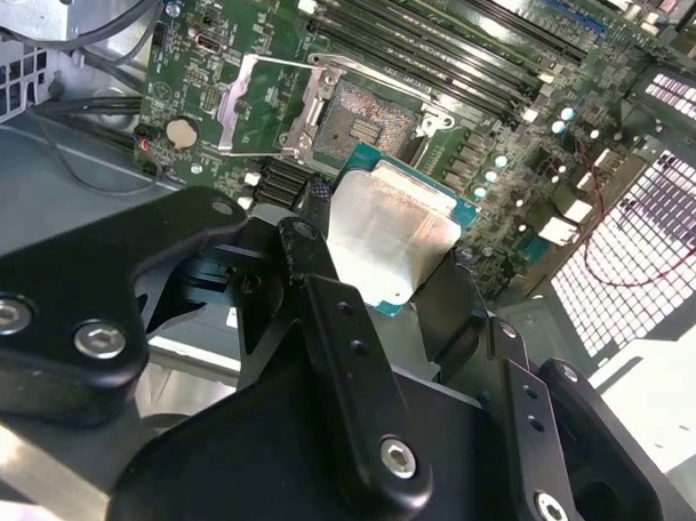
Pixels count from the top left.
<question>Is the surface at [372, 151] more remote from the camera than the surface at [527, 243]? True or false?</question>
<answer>false</answer>
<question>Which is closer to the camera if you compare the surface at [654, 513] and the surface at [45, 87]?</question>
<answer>the surface at [654, 513]</answer>
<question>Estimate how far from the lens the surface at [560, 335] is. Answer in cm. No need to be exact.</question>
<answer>about 29 cm</answer>
